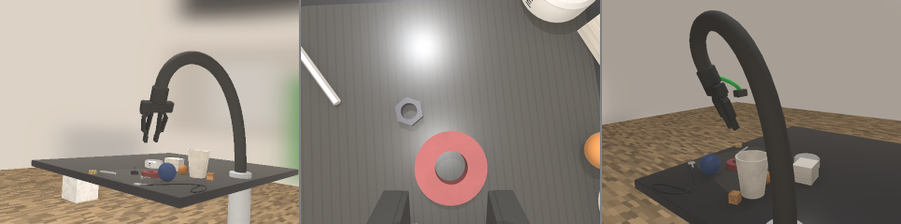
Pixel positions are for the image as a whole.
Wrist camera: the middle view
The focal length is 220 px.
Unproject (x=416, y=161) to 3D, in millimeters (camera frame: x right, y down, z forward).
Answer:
(-33, 47, 212)

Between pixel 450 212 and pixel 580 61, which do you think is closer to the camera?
pixel 450 212

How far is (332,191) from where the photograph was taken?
0.22m

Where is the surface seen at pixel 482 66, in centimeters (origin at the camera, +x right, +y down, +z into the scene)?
(3.5, -5.1, 24.7)

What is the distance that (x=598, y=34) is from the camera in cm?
23.7

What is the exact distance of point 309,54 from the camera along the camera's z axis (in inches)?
9.25

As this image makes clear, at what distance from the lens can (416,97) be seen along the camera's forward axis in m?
0.24

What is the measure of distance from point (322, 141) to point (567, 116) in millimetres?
265

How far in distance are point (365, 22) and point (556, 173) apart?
0.874 feet

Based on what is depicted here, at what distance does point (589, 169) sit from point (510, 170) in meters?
0.09

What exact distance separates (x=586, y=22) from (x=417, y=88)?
0.702 ft

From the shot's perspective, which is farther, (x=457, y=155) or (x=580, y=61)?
(x=580, y=61)

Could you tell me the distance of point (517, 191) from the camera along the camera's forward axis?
0.23m

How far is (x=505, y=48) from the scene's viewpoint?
0.25m

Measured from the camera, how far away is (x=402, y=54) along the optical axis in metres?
0.24

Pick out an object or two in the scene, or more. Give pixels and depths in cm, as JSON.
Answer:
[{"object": "nut", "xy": [403, 105], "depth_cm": 22.5}]

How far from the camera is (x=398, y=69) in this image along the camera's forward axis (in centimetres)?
24.0
